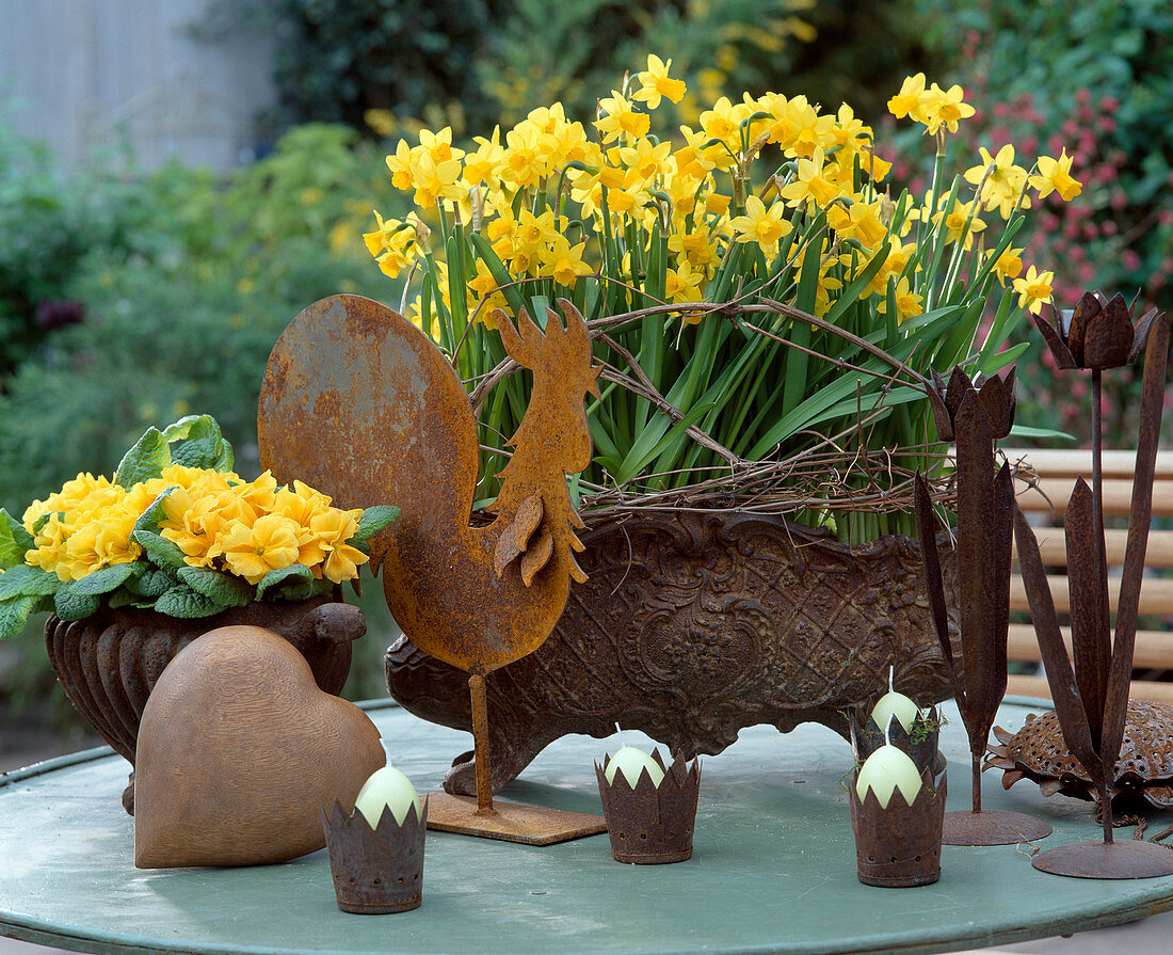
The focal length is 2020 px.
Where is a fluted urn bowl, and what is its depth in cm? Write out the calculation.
Position in the image: (155, 638)
Endpoints: (59, 679), (364, 624)
Size in pixels = √((364 − 59)² + (679 − 624)²) = 310 px
Real size ≈ 21.6 cm
Distance from the camera = focal length × real size ÷ size in pixels = 2020 × 21.6 ÷ 310 = 140.7 cm
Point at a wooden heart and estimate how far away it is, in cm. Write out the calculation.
Position in the image: (243, 755)
Endpoints: (135, 863), (314, 681)
Size in pixels = √((314 − 135)² + (863 − 681)²) = 255 px
Real size ≈ 16.9 cm
Distance from the camera = focal length × real size ÷ size in pixels = 2020 × 16.9 ÷ 255 = 133.9 cm
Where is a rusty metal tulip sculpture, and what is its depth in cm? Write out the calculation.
Position in the image: (978, 581)
Endpoints: (958, 366), (985, 845)
Size in pixels = √((985 − 958)² + (845 − 366)²) = 480 px
Real size ≈ 31.7 cm
Distance from the camera = focal length × real size ÷ size in pixels = 2020 × 31.7 ÷ 480 = 133.4 cm
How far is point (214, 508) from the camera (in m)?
1.387
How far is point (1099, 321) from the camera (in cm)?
130.3
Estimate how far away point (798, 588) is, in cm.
145.7
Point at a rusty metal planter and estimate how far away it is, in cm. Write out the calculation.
Position in the image: (696, 638)
Endpoints: (397, 699), (950, 591)
Size in pixels = √((950 − 397)² + (699 − 591)²) = 563 px
Real size ≈ 41.0 cm
Distance from the camera = focal length × real size ÷ size in pixels = 2020 × 41.0 ÷ 563 = 147.1 cm
